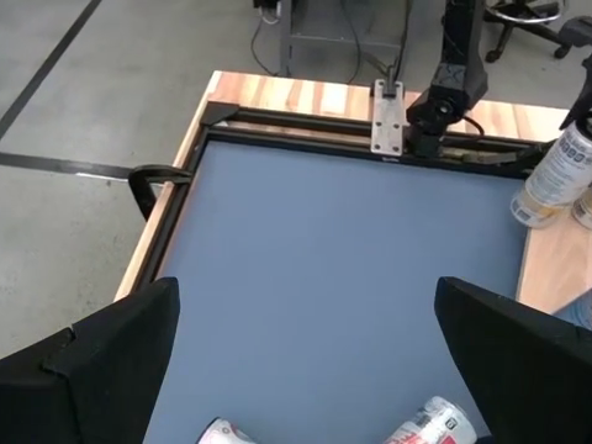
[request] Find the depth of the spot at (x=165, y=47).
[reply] Looks like 85.5 inches.
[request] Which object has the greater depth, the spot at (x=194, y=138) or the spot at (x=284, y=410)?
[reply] The spot at (x=194, y=138) is more distant.
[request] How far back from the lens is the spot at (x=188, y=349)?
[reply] It's about 19.5 inches away.
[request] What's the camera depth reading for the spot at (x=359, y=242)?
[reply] I'd say 23.6 inches.
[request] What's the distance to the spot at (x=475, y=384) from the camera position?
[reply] Approximately 3.6 inches.
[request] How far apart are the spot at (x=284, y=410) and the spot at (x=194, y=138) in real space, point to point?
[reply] approx 18.0 inches
